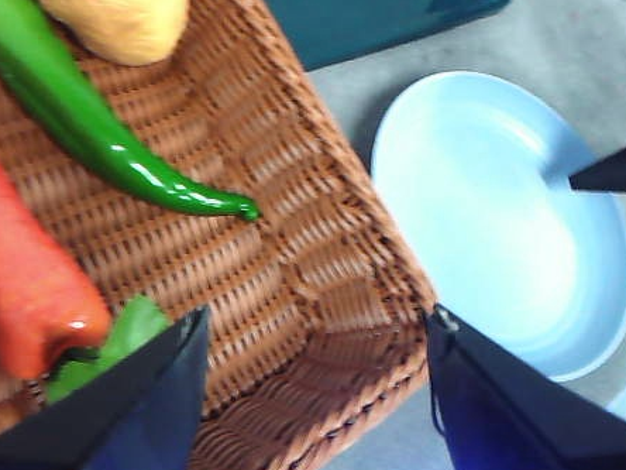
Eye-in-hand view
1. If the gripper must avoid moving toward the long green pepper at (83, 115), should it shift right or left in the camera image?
Right
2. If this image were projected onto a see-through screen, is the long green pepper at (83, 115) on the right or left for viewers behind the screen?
Right
